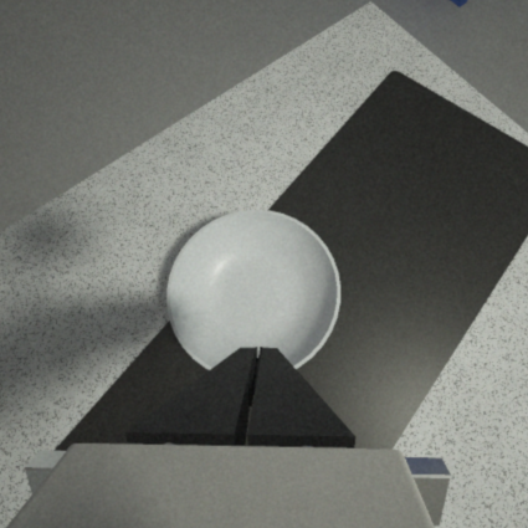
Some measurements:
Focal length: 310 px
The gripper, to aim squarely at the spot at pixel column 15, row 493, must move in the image down.
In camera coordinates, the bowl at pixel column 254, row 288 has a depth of 32.4 cm.
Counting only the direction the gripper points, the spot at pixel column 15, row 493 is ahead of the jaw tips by 8.2 cm.
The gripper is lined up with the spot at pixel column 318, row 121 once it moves 5.4 cm to the right and 14.4 cm up.
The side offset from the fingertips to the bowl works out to 2.0 cm to the left.
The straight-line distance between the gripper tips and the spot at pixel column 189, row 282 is 18.5 cm.
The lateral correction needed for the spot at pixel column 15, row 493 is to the left.
